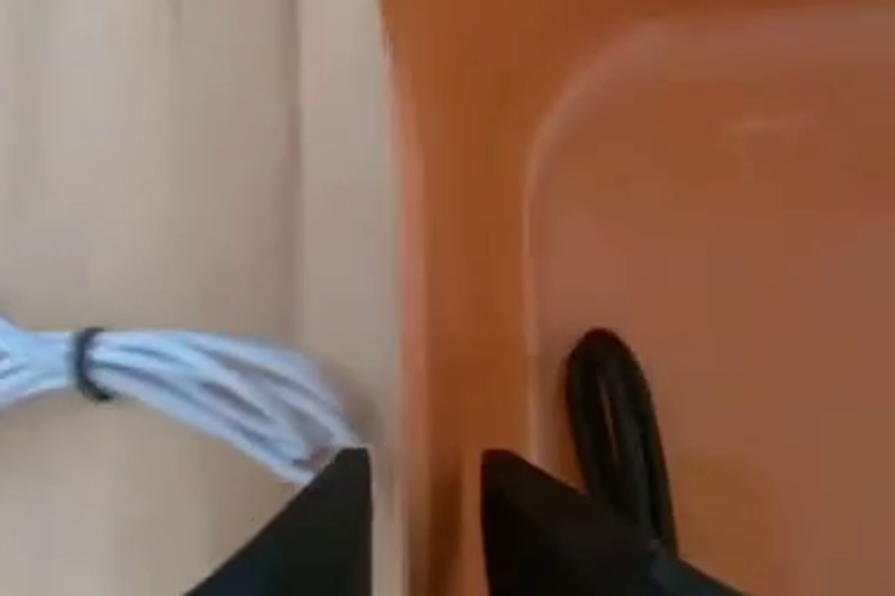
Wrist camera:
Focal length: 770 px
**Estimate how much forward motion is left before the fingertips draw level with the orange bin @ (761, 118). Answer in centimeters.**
6.0 cm

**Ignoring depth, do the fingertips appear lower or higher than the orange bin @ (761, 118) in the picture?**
lower

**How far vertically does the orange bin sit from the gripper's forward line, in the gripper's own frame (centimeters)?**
up: 4.5 cm

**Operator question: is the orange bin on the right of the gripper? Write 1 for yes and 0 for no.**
1

